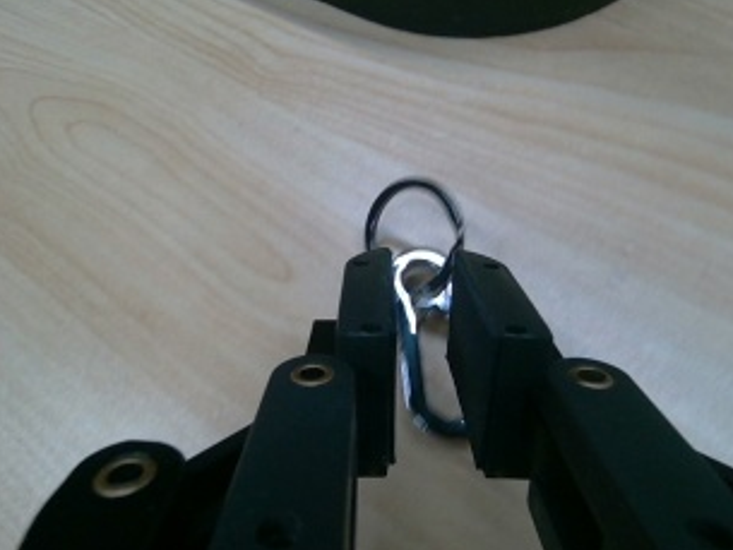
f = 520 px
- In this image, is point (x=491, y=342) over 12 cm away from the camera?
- No.
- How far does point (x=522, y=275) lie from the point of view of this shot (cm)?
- 13.6 cm.
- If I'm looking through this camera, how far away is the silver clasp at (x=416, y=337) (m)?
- 0.115 m.
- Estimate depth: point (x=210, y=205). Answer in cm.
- 15.8 cm.
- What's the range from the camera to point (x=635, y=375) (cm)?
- 12.1 cm.
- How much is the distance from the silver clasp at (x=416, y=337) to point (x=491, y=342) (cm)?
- 4.1 cm.
